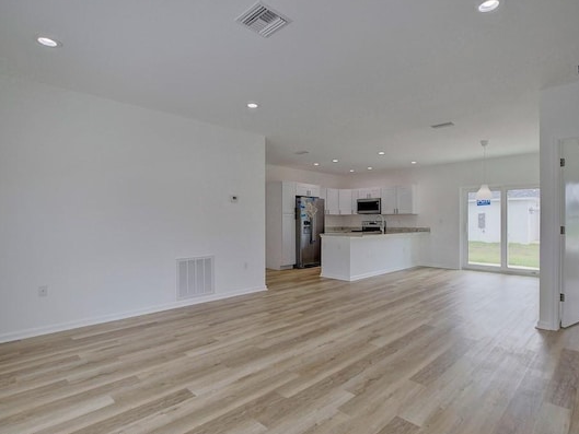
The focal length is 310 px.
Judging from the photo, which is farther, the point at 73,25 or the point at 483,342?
the point at 483,342

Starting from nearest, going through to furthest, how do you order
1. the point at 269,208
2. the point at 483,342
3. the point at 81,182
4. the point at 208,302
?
the point at 483,342 < the point at 81,182 < the point at 208,302 < the point at 269,208

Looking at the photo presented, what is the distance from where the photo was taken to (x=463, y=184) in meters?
7.66

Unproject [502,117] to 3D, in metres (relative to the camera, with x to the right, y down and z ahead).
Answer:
(3.07, -1.43, 4.38)

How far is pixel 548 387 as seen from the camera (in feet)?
7.36

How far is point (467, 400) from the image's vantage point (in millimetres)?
2095

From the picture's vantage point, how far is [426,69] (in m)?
3.03

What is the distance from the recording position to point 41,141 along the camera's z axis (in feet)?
11.5

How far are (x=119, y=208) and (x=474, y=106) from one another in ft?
15.6

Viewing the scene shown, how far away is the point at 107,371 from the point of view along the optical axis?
2628 mm

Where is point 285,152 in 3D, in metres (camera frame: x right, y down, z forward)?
(-0.09, -1.41, 6.81)

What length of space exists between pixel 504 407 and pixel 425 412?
0.55m

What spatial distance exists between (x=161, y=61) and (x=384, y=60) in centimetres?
208

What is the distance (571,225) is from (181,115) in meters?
5.19

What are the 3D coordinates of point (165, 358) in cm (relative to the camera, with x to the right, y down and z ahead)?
(-113, 130, 286)

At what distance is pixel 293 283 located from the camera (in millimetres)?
6184

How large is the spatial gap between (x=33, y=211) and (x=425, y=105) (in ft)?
15.7

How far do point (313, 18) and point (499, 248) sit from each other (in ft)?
23.6

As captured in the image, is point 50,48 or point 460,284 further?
point 460,284

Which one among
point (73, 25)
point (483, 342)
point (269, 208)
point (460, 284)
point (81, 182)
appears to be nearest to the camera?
point (73, 25)

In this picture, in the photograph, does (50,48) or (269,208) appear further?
(269,208)

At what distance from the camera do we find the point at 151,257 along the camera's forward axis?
4274 millimetres

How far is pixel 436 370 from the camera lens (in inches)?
99.9
